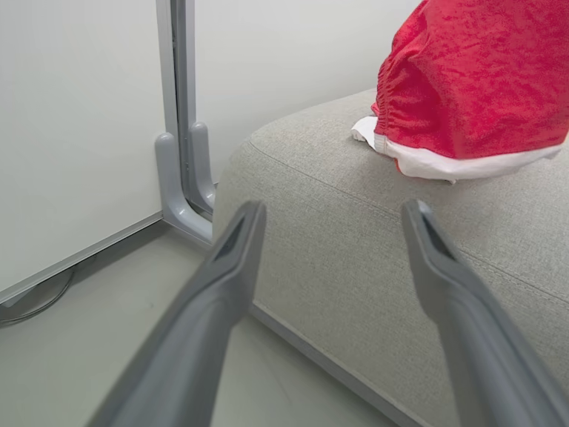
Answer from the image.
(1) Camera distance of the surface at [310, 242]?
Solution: Its depth is about 418 millimetres.
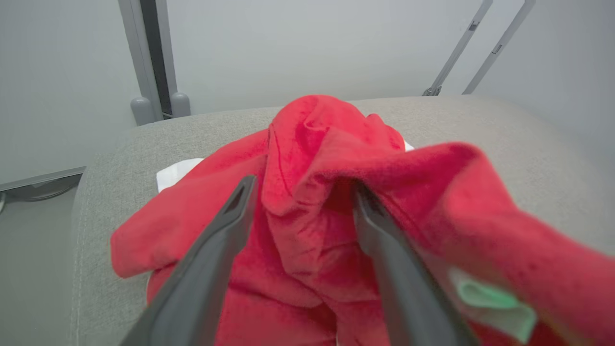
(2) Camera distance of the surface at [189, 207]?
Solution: Its depth is about 130 millimetres.
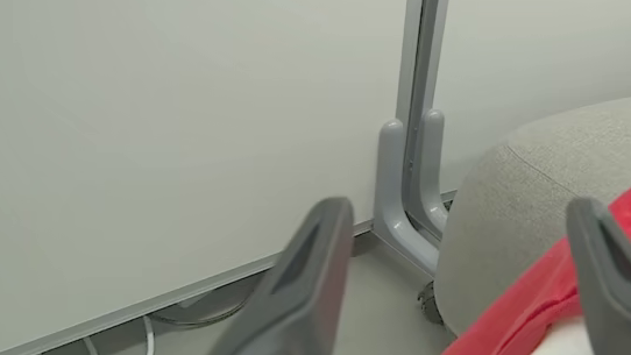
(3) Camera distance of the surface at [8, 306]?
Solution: Its depth is about 657 millimetres.
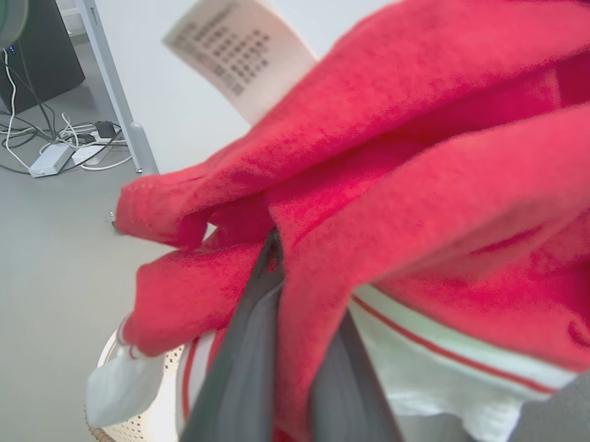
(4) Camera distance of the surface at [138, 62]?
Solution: Its depth is about 669 millimetres.
